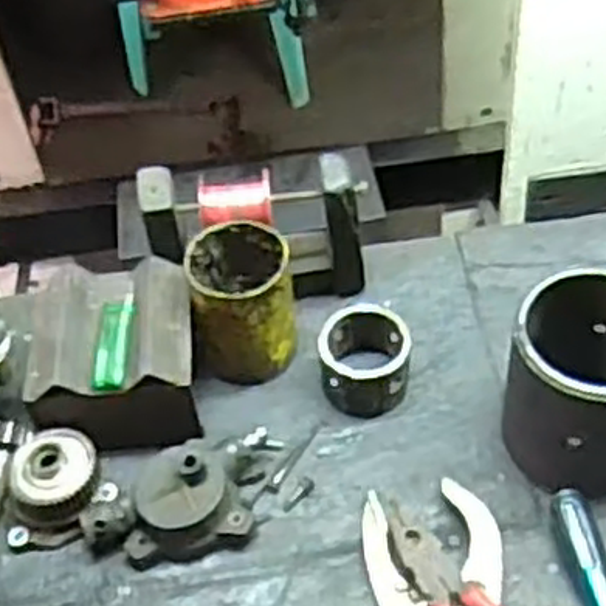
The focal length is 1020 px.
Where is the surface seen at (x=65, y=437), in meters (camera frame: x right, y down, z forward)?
(-0.171, 0.097, 0.747)

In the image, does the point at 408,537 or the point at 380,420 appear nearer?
the point at 408,537

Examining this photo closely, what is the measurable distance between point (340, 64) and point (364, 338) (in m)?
1.94

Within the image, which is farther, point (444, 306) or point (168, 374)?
point (444, 306)

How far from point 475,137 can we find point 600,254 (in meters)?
0.48

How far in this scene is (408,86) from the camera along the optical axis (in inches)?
102.25

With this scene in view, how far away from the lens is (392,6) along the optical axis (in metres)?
2.80

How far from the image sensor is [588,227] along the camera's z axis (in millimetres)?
902

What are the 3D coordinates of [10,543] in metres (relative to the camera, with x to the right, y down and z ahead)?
(-0.210, 0.172, 0.745)

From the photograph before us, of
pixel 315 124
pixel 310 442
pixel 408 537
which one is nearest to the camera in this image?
pixel 408 537

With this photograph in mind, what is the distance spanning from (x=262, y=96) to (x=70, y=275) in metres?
1.81

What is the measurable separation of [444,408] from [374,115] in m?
1.87

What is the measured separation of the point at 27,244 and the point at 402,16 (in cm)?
164.8

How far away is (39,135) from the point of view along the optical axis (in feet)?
5.12

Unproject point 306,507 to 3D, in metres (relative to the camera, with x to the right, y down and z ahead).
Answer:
(0.002, 0.148, 0.748)

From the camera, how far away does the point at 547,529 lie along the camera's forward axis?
72.0cm

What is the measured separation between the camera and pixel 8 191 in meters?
1.34

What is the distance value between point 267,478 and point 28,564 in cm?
18.0

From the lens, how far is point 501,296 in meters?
0.87

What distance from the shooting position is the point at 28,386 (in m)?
0.75

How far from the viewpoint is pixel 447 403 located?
0.80m

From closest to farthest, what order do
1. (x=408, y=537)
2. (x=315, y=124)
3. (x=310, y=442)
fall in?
(x=408, y=537), (x=310, y=442), (x=315, y=124)
